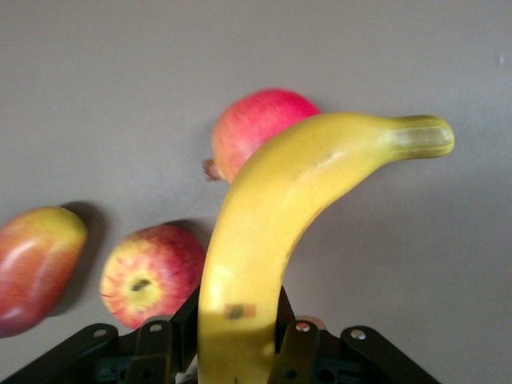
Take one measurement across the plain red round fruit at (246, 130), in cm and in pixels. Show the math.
Real size ≈ 7.6 cm
Edges: (203, 165), (295, 93)
Size in pixels = √((295 - 203)² + (165 - 93)²) = 117 px
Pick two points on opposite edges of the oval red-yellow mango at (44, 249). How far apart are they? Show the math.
Real size ≈ 8.8 cm
Edges: (44, 206), (44, 318)
Size in pixels = 318 - 206 = 112 px
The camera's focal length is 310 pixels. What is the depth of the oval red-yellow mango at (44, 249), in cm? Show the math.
Depth = focal length × real size / size in pixels = 310 × 8.8 / 112 = 24.4 cm
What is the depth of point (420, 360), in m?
0.250
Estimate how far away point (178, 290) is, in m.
0.199
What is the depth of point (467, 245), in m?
0.239
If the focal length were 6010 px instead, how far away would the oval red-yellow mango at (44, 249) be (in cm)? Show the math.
Depth = focal length × real size / size in pixels = 6010 × 8.8 / 112 = 472.2 cm
